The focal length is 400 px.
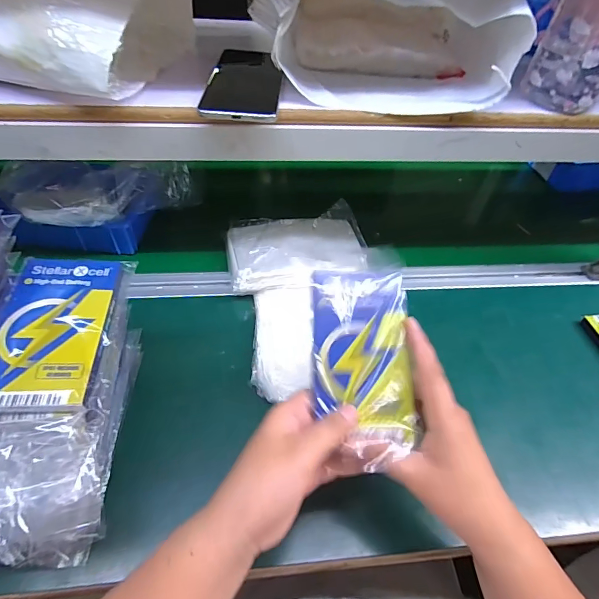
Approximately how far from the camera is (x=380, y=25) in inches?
20.61

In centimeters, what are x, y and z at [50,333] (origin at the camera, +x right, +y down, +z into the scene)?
(-19.3, 2.5, 31.0)

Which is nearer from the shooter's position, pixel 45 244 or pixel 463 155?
pixel 463 155

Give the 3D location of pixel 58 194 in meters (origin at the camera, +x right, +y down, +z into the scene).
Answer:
(-0.279, -0.123, 0.452)

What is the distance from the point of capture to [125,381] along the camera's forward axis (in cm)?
40.9

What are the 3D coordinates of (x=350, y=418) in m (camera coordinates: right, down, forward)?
(0.038, 0.088, 0.305)

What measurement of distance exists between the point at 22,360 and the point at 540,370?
0.531 meters

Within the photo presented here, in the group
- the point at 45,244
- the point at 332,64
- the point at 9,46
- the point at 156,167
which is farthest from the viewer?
the point at 45,244

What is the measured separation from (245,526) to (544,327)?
45.8cm

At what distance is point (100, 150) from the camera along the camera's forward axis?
39.8 cm

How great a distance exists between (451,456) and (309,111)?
32.9 centimetres

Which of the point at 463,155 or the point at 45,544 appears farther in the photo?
the point at 463,155

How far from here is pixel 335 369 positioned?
317 mm

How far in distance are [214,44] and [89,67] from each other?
0.785 ft

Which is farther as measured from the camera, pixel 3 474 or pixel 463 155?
pixel 463 155

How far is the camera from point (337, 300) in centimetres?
32.3

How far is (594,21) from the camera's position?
36.0 centimetres

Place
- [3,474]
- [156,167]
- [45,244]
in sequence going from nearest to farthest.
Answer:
[3,474], [156,167], [45,244]

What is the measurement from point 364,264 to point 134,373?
314mm

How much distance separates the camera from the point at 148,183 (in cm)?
49.4

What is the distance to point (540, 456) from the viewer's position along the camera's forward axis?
0.422 metres

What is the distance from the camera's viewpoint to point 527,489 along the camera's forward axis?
0.404 m

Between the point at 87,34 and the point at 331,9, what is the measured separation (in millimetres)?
333
